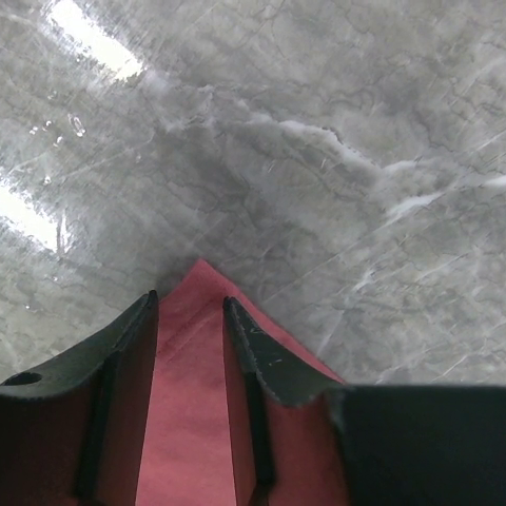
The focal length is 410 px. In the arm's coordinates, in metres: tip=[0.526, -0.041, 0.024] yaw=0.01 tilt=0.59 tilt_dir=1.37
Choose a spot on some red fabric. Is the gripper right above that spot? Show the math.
Red fabric: pixel (188, 469)
Going straight down, the gripper lands at: (187, 295)
Offset right in the image ≈ 0.000 m
Offset up in the image ≈ -0.087 m
Image right, in the arm's axes = (cos(yaw), sin(yaw)) = (cos(0.01), sin(0.01)) = (1.000, 0.010)
Image up, in the arm's axes = (-sin(yaw), cos(yaw)) = (-0.010, 1.000)
Move = offset right · image right + offset up · image up = 0.000 · (1.000, 0.010) + (-0.087) · (-0.010, 1.000) = (0.001, -0.087) m
Goal = tip + move = (0.526, -0.041) + (0.001, -0.087) = (0.527, -0.128) m
Length of the move = √(0.001² + (-0.087)²) = 0.087 m
Lined up (within 0.02 m)? 0.087 ≥ 0.02, so no
